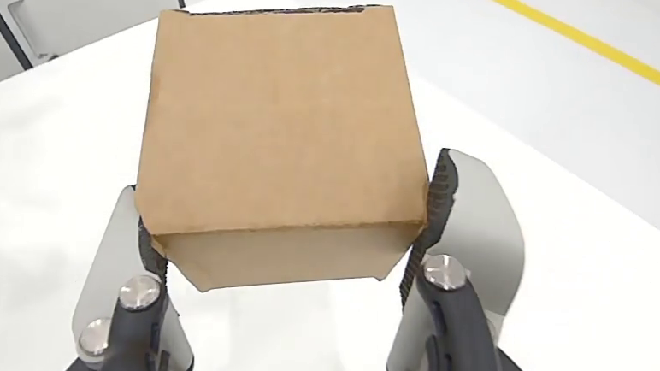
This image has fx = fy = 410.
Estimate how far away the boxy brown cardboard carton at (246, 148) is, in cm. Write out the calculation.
Real size ≈ 8.3 cm
Opposite edges: (141, 150), (421, 145)
Size in pixels = √((421 - 141)² + (150 - 145)²) = 280 px
Distance = focal length · real size / size in pixels = 410 · 8.3 / 280 = 12.2 cm
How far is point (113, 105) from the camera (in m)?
0.53
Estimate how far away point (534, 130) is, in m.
1.41
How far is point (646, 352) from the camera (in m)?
0.33
